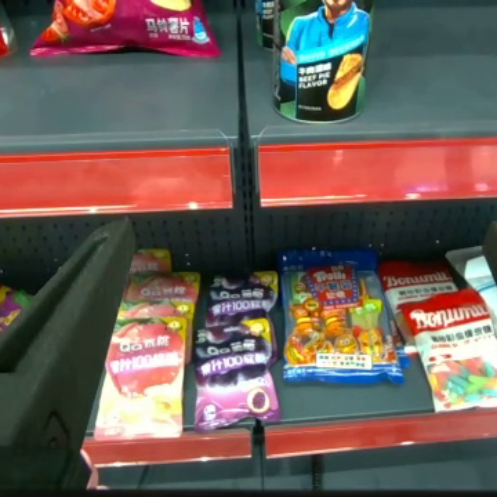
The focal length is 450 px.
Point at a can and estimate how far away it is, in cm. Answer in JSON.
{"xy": [320, 26], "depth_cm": 26.9}
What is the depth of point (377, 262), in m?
0.789
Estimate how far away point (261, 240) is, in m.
0.747
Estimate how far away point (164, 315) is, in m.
0.665
